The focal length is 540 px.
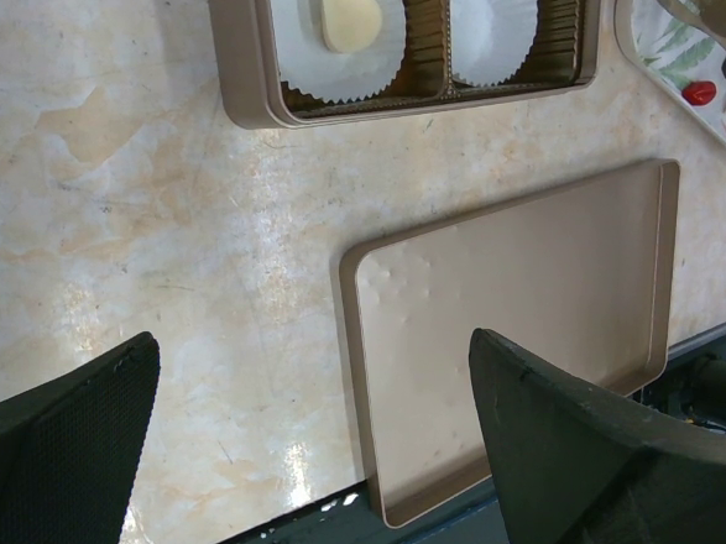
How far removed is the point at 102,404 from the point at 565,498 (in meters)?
0.089

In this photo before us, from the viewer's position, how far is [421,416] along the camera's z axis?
37.7 centimetres

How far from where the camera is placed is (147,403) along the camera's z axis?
0.134 m

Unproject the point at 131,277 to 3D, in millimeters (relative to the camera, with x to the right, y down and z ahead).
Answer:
(-112, 3, 250)

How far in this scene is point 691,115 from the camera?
477mm

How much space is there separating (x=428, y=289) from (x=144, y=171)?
0.193 meters

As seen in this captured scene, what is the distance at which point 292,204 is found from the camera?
289 millimetres

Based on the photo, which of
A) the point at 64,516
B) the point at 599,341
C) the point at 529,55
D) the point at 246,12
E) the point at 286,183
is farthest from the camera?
the point at 599,341

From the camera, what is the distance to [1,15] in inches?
7.84

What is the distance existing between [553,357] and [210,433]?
28.4 centimetres

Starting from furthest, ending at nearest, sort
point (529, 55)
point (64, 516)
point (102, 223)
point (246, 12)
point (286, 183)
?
point (529, 55), point (286, 183), point (102, 223), point (246, 12), point (64, 516)

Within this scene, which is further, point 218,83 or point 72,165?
point 218,83

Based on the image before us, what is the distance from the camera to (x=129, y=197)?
241 millimetres

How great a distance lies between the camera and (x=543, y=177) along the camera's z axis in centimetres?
39.4

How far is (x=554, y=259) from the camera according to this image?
0.420m

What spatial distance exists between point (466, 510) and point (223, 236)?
29.9 centimetres

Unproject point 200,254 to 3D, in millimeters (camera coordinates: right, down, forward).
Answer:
(-83, -9, 267)

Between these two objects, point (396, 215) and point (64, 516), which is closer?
point (64, 516)

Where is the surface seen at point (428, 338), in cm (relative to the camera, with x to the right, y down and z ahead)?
(4.3, 4.5, 36.6)

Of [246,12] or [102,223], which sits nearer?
[246,12]

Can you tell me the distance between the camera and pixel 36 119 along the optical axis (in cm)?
21.3

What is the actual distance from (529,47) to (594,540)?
0.296 meters
